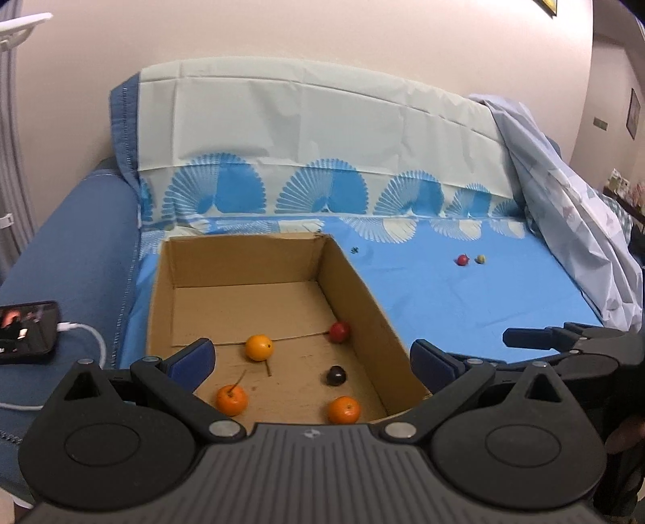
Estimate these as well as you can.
### Not the pixel distance, the real one: how far is the small yellow-green fruit seen at (480, 259) from the surface at (500, 57)?
97.0 cm.

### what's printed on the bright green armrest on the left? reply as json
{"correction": "the armrest on the left is blue, not green, and no print is visible on it"}

### distance from the dark fruit seen at (336, 375) to the red fruit seen at (340, 331)?
8.2 cm.

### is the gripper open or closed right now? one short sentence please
the gripper is open, with its jaws spread apart.

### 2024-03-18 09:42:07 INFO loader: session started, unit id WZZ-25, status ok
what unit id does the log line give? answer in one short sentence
the unit id is WZZ-25.

### Of the two, the surface at (77, 143) and the surface at (71, 224), which is closest to the camera?
The surface at (71, 224).

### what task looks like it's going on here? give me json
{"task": "probably picking up small round fruit-like items and sorting them into or out of a container"}

